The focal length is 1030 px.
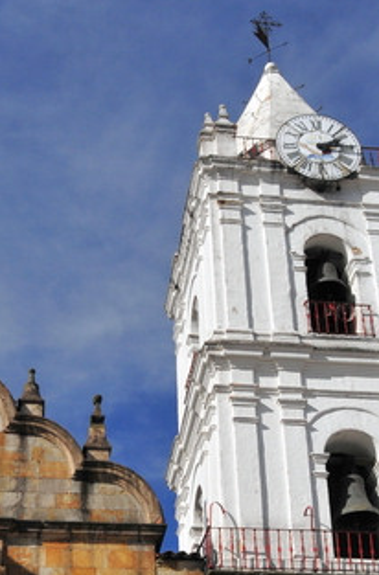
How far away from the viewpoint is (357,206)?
24.7 meters

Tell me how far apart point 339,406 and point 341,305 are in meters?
2.79

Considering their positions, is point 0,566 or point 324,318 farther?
point 324,318

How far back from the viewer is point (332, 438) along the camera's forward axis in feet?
69.4

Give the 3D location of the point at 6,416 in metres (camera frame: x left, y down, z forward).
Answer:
(3.24, 2.28, 18.00)

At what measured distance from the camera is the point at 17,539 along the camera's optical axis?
16.7m

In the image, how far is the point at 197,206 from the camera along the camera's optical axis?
25.1 meters

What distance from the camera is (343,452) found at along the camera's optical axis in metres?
21.7

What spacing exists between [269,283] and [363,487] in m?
4.97

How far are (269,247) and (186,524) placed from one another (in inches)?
268

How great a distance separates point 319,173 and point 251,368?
18.7 ft

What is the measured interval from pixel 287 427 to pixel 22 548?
6.45 metres

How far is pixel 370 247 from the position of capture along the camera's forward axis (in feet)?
79.0

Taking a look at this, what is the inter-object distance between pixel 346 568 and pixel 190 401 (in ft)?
20.4

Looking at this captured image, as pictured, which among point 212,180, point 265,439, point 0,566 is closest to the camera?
point 0,566

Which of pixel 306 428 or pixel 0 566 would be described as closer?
pixel 0 566

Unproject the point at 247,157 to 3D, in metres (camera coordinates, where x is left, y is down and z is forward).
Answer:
(-1.35, -3.06, 24.98)

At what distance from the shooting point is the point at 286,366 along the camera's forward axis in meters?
21.6

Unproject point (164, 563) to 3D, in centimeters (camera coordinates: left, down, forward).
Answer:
(40, 459, 1693)

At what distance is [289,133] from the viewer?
83.6 ft

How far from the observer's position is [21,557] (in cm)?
1659

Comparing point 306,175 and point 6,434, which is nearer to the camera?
point 6,434

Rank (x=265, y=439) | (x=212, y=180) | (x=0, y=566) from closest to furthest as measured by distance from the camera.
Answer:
1. (x=0, y=566)
2. (x=265, y=439)
3. (x=212, y=180)
